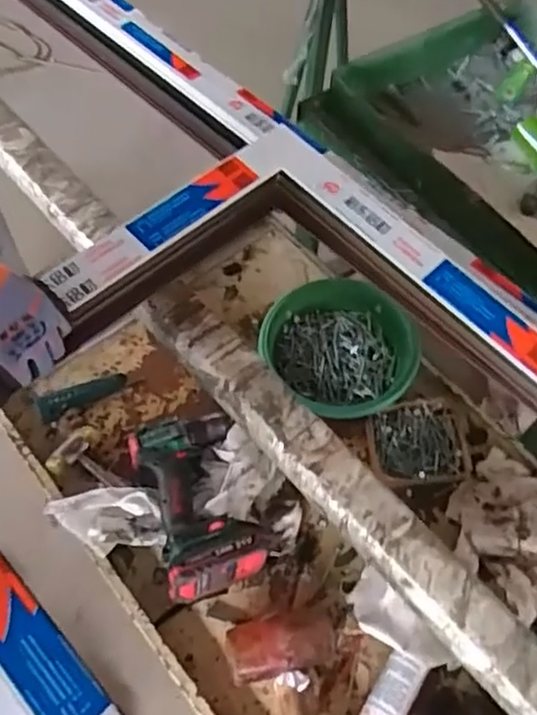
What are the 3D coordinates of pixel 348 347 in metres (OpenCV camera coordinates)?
(0.122, -0.015, 1.006)

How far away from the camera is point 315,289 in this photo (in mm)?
1025

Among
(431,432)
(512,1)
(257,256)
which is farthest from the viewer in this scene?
(512,1)

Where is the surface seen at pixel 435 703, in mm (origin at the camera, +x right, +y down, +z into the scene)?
(195, 404, 782)

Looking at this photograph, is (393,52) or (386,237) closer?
(386,237)

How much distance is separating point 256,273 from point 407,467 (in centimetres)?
40.9

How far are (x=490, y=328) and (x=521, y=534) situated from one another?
31.1 centimetres

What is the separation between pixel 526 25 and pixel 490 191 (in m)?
0.461

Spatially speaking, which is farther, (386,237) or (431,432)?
(431,432)

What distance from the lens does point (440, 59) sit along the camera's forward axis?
1240mm

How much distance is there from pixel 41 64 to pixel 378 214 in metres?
2.157

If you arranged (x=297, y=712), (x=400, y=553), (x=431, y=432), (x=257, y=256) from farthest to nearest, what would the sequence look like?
1. (x=257, y=256)
2. (x=431, y=432)
3. (x=297, y=712)
4. (x=400, y=553)

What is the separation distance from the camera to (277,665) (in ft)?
2.477

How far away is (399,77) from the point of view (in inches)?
48.08

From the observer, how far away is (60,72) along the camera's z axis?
239.0 cm

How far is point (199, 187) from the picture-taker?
72.2 centimetres

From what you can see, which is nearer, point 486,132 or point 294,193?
point 294,193

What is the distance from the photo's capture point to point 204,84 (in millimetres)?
882

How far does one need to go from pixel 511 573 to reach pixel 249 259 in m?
0.629

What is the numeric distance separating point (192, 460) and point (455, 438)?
37.4cm

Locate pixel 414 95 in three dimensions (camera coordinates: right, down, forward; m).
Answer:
(0.278, -0.499, 1.251)

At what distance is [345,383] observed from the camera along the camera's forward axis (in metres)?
0.976

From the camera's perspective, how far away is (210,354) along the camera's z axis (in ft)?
2.453
